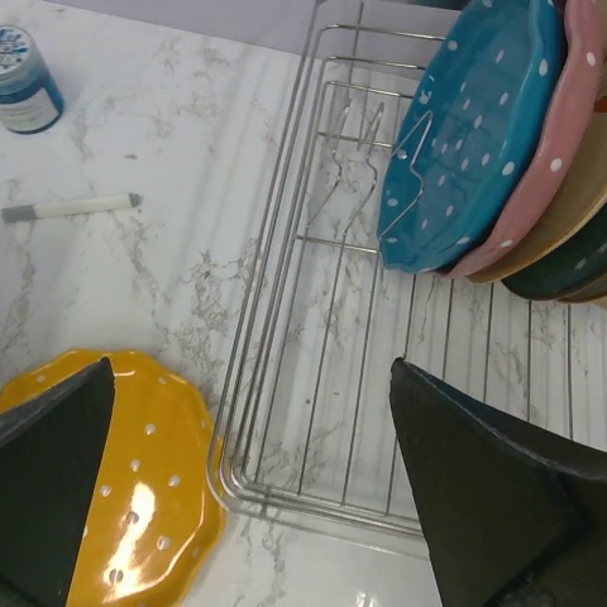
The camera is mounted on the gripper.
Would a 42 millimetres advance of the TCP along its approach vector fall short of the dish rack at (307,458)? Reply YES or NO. YES
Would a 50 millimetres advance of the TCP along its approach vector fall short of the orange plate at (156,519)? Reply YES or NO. NO
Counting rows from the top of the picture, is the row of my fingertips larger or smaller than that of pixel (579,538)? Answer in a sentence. The row number is smaller for the fingertips.
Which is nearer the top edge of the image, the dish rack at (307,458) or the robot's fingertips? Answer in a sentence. The robot's fingertips are closer to the top edge than the dish rack at (307,458).
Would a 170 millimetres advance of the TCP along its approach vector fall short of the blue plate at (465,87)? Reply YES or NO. YES
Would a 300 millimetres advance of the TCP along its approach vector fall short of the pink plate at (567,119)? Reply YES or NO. NO
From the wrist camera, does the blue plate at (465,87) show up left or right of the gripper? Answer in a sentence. From the hand's current position, the blue plate at (465,87) is to the right.
